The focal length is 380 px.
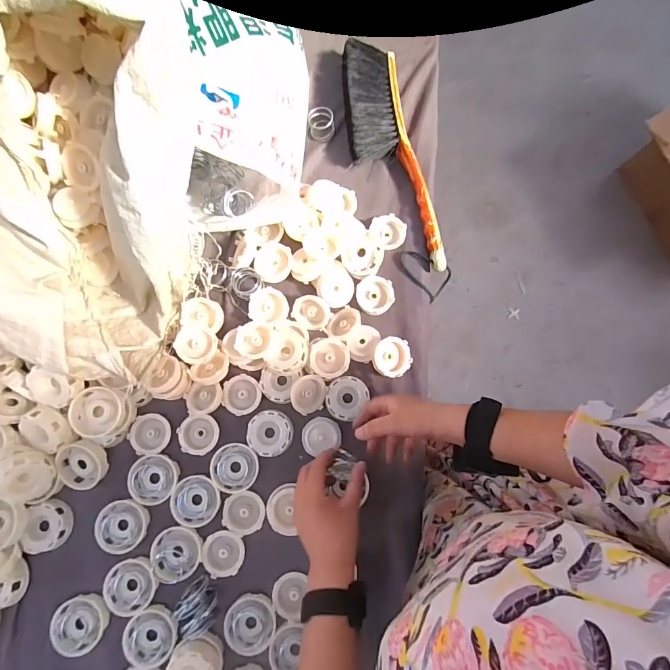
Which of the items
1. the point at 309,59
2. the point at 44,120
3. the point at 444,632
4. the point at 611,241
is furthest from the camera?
the point at 611,241

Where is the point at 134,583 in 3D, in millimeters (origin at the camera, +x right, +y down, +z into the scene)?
(-247, 306, 463)

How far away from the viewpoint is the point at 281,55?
1.638 ft

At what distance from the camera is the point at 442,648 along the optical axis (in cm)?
21.6

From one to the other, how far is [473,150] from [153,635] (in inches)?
54.25

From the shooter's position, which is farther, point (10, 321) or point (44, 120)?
point (44, 120)

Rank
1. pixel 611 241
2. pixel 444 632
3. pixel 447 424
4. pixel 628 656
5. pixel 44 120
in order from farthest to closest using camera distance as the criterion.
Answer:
pixel 611 241, pixel 44 120, pixel 447 424, pixel 444 632, pixel 628 656

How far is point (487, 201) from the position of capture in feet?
3.784

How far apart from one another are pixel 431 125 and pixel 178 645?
77.3 cm

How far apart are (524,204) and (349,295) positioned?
0.885m

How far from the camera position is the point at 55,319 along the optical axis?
0.415 metres

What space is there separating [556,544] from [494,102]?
54.66 inches

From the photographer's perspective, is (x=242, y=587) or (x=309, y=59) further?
(x=309, y=59)

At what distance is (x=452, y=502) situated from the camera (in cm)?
45.1

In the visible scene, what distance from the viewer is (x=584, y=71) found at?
1192mm

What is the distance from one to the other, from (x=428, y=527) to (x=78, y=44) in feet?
2.294

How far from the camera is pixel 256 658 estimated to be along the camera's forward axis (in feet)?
1.497

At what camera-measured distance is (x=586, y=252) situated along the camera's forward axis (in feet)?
3.488

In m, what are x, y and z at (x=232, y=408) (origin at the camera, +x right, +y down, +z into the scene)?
(-0.137, 0.099, 0.503)

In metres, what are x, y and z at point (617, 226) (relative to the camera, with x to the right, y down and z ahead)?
(0.769, -0.295, 1.023)

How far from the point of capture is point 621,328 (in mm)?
1046

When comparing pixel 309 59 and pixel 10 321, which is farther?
pixel 309 59

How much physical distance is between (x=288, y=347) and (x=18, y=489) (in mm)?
360
